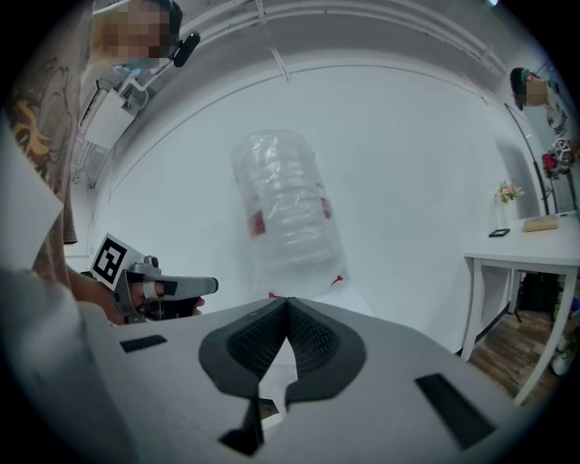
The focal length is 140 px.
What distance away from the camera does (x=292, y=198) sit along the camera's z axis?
0.316 meters

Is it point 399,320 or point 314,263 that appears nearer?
point 314,263

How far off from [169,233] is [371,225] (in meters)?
1.119

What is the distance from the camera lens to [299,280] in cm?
32.4

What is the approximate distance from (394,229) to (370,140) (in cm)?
44.9

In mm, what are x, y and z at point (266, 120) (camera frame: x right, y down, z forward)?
(-137, -624, 655)

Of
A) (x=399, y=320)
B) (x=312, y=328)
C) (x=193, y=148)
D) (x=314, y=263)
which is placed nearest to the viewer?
(x=312, y=328)

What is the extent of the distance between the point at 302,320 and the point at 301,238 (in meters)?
0.235

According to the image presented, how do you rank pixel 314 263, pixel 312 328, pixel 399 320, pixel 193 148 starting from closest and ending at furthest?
1. pixel 312 328
2. pixel 314 263
3. pixel 399 320
4. pixel 193 148

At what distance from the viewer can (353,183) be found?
0.551 m

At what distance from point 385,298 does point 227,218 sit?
0.821m

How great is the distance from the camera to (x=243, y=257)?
1.999 feet

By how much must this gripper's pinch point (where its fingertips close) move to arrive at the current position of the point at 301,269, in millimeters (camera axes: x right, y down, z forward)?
(32, 41, 208)

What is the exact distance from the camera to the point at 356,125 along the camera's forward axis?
57.1 centimetres

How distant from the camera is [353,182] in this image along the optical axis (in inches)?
21.71

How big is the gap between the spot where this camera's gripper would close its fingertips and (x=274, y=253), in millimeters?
225

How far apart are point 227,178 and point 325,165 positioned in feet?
1.651

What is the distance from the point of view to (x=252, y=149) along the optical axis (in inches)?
13.36

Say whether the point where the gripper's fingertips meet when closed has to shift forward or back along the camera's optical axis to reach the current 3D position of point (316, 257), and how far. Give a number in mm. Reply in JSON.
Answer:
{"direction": "forward", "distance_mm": 206}

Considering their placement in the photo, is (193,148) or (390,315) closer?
(390,315)

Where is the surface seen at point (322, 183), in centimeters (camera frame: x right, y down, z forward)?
(9.0, -13.3, 37.4)

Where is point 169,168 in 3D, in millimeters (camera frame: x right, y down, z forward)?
(-890, -457, 761)

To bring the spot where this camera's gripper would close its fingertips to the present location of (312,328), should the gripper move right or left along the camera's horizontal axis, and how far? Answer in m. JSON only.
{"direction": "right", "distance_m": 0.020}

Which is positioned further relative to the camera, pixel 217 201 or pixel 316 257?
pixel 217 201

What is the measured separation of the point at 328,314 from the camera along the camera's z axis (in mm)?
77

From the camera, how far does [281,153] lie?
32.2cm

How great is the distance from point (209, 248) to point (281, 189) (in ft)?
1.795
